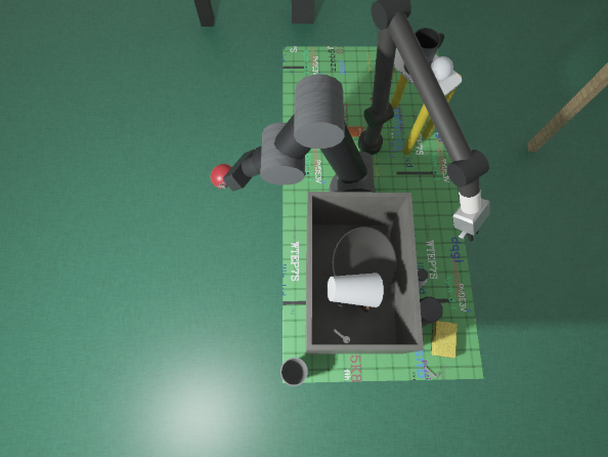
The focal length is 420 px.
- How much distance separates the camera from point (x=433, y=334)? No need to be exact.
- Point (x=433, y=334) sits 115 cm from the camera.
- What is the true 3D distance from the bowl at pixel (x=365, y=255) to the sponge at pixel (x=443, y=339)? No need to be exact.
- The direct distance between the bowl at pixel (x=365, y=255) and the sponge at pixel (x=443, y=339) works out to 31 cm.
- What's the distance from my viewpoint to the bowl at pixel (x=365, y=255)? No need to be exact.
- Looking through the camera, the bowl at pixel (x=365, y=255) is about 109 cm away.
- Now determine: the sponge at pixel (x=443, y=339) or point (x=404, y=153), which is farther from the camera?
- Ranking the sponge at pixel (x=443, y=339) and point (x=404, y=153) by depth, the farther comes out as point (x=404, y=153).
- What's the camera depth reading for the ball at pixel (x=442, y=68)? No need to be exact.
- From the lens, the ball at pixel (x=442, y=68) is about 104 cm away.
